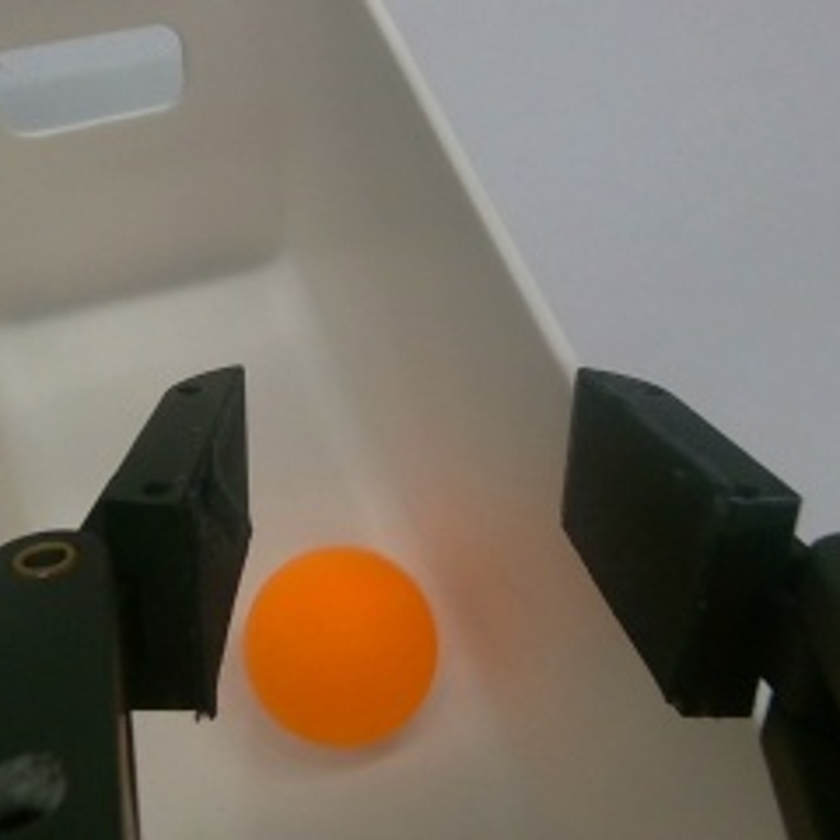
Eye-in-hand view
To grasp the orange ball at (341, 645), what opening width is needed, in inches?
1.7 in
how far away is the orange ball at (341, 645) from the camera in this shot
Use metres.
0.172 m
